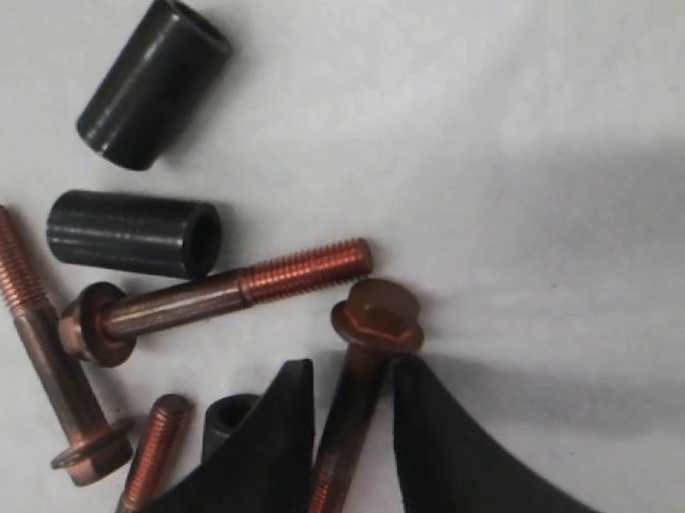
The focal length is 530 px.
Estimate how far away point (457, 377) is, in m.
0.12
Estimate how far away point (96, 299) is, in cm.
11.8
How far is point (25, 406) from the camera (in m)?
0.15
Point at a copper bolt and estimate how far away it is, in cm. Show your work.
Pixel: (101, 325)
Opposite edges: (63, 340), (314, 249)
Apparent size = √((314 − 63)² + (340 − 249)²) = 267 px
Actual size ≈ 5.8 cm
Depth = focal length × actual size / apparent size = 530 × 5.8 / 267 = 11.5 cm
